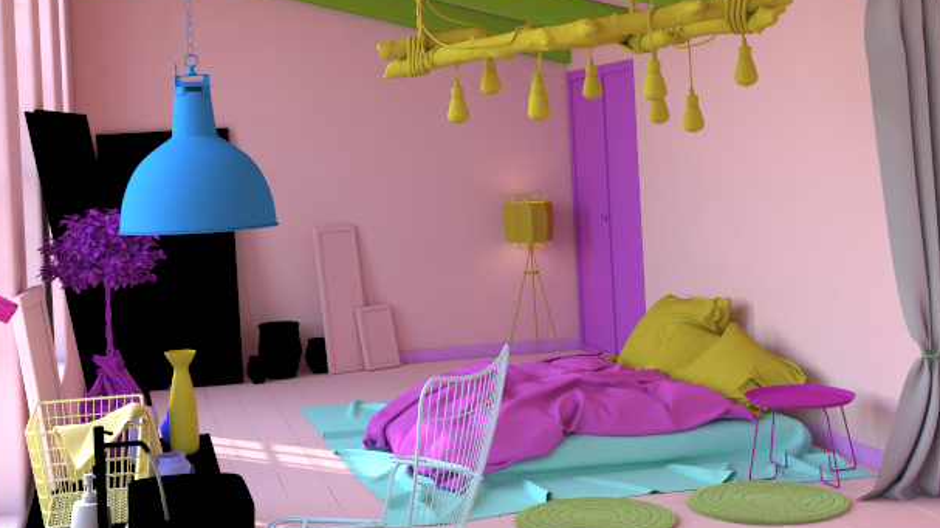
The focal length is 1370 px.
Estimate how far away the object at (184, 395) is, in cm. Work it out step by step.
Edge pixels: (181, 349), (184, 453)
True size ≈ 39.7 cm
Size in the image = √((184 - 181)² + (453 - 349)²) = 104 px
Distance = focal length × true size / size in the image = 1370 × 39.7 / 104 = 523.0 cm
